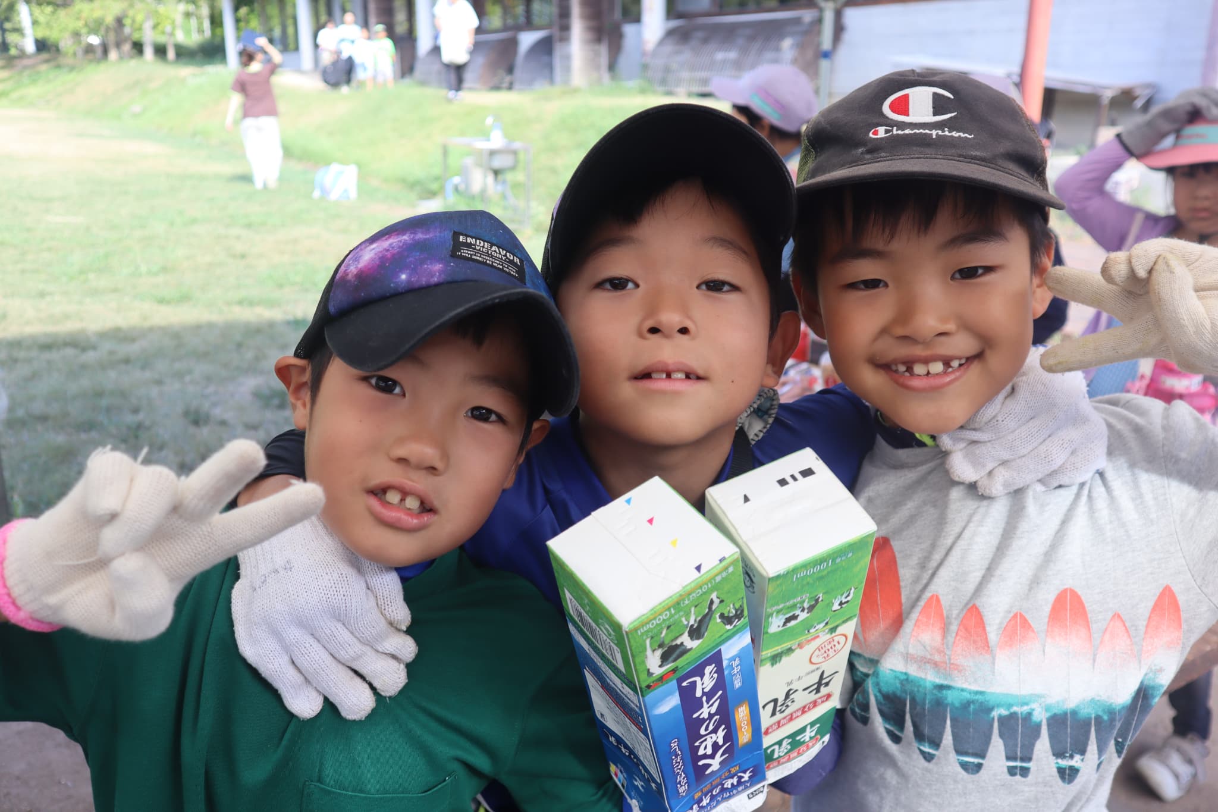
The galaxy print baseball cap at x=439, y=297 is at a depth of 69.7 cm.
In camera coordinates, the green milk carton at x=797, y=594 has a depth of 65.8 cm.
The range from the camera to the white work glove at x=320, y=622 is 69.7 cm.
